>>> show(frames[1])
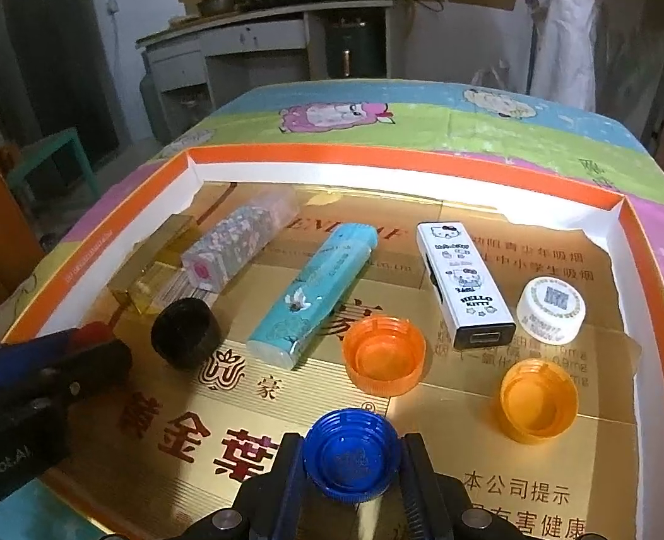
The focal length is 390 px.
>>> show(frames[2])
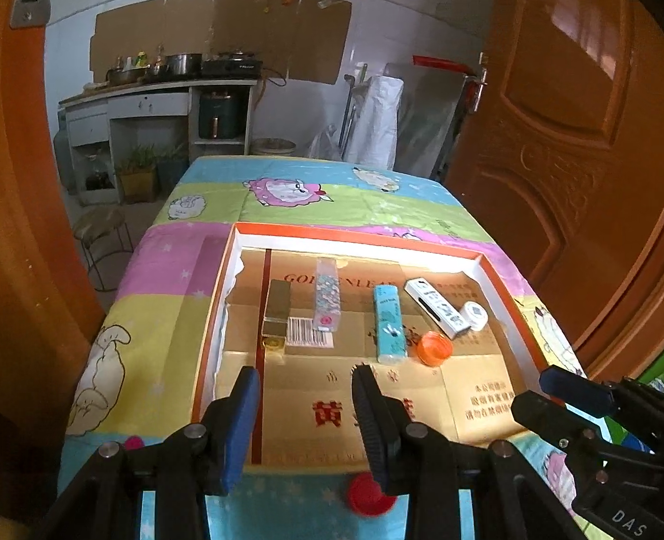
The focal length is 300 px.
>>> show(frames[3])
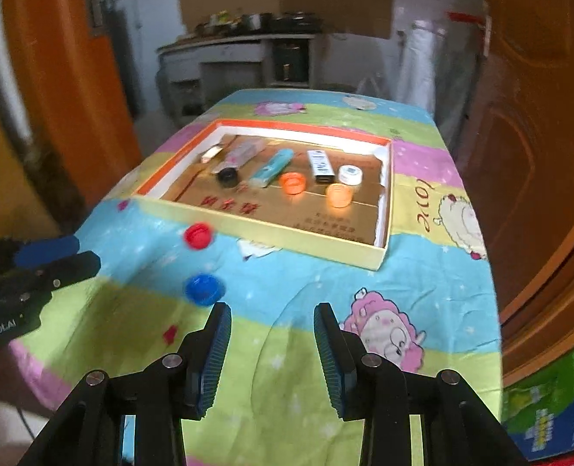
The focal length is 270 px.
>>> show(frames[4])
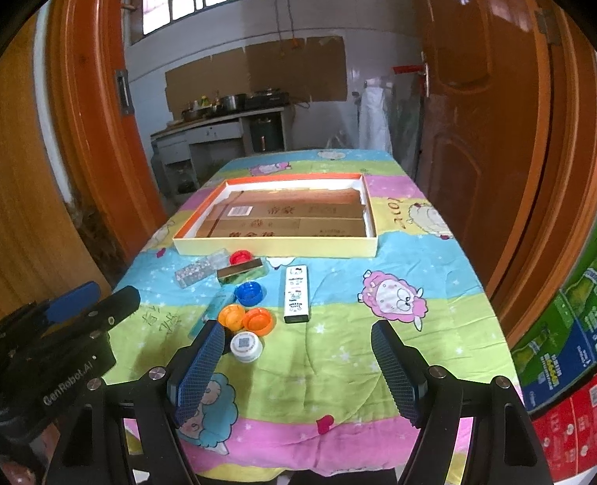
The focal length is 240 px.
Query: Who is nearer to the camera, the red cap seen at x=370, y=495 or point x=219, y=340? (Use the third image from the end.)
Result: It's the red cap seen at x=370, y=495.
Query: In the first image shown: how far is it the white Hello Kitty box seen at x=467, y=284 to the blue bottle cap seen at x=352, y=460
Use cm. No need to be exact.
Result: Close to 9 cm.
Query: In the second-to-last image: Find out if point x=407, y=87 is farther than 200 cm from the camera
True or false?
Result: False.
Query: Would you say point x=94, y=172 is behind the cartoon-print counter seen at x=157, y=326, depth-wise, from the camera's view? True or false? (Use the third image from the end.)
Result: True.
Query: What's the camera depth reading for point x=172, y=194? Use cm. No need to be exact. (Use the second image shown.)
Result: Somewhere near 39 cm.
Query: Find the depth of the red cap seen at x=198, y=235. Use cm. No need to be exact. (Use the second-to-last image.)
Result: 28 cm.
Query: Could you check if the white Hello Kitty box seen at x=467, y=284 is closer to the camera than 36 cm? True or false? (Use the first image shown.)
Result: True.
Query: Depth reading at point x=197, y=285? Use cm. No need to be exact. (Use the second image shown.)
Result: It's 25 cm away.
